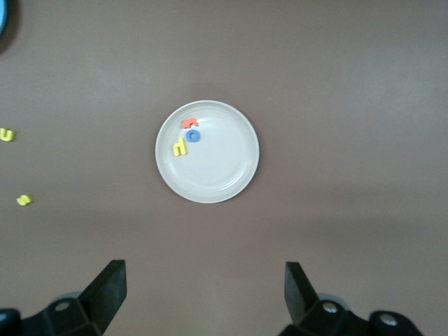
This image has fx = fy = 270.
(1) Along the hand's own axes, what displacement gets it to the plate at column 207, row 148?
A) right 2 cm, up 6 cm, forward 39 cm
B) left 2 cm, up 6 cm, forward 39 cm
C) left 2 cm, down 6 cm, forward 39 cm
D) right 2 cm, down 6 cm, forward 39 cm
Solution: B
